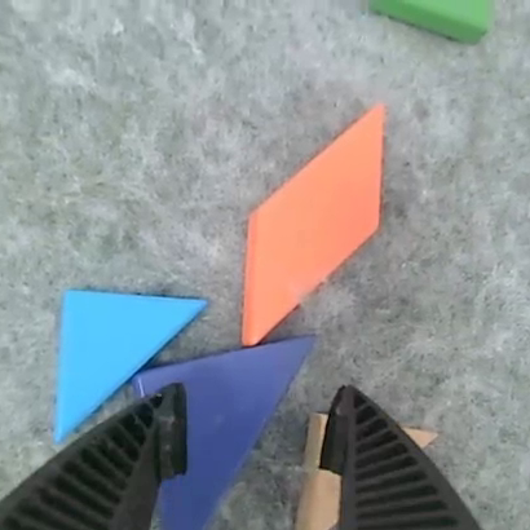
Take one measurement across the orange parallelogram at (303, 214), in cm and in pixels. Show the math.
Actual size ≈ 2.6 cm
Endpoints: (278, 188), (346, 259)
Size in the image = √((346 − 278)² + (259 − 188)²) = 98 px
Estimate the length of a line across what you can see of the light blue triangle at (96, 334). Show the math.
Actual size ≈ 2.4 cm
Endpoints: (62, 297), (133, 374)
Size in the image = √((133 − 62)² + (374 − 297)²) = 105 px
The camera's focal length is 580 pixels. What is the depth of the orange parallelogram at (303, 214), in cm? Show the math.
Distance from the camera = focal length × actual size / size in the image = 580 × 2.6 / 98 = 15.4 cm
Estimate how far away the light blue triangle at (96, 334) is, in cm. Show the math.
Distance from the camera = focal length × actual size / size in the image = 580 × 2.4 / 105 = 13.3 cm
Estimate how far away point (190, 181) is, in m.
0.15
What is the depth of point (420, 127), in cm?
17.2
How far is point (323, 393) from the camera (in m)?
0.16
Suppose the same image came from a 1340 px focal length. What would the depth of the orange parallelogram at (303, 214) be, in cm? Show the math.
Distance from the camera = focal length × actual size / size in the image = 1340 × 2.6 / 98 = 35.6 cm
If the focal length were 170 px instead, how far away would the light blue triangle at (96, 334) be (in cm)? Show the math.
Distance from the camera = focal length × actual size / size in the image = 170 × 2.4 / 105 = 3.9 cm
